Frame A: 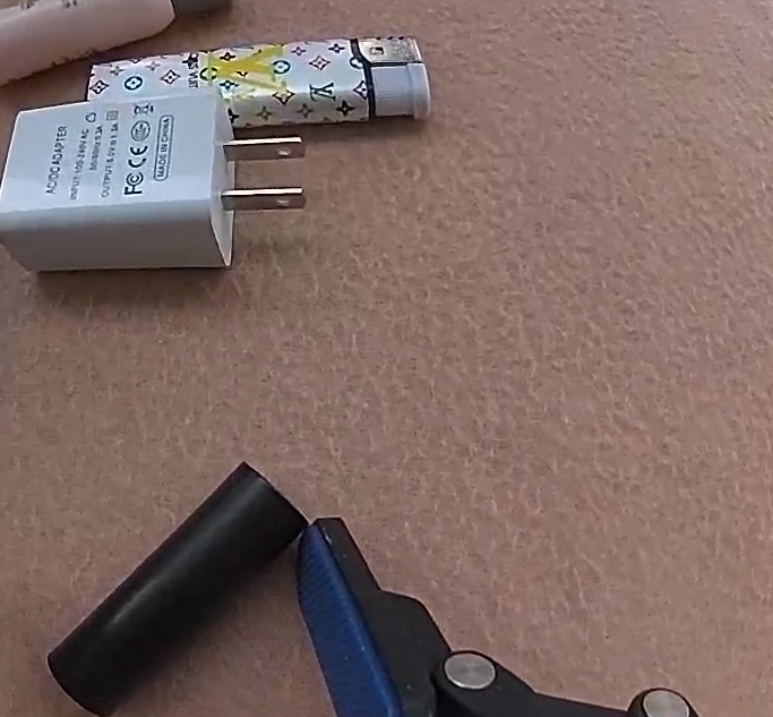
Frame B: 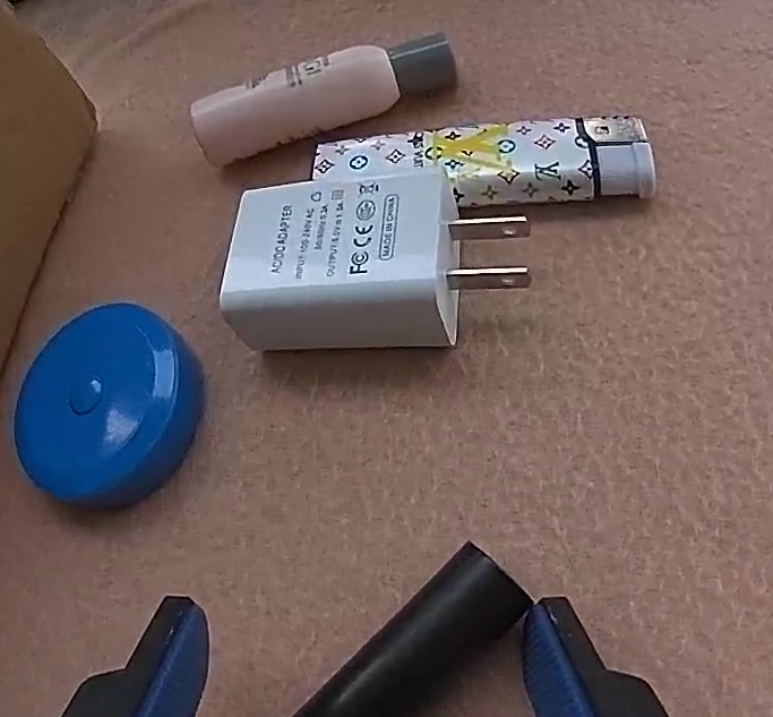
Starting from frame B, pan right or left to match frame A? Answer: Right.
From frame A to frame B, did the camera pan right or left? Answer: Left.
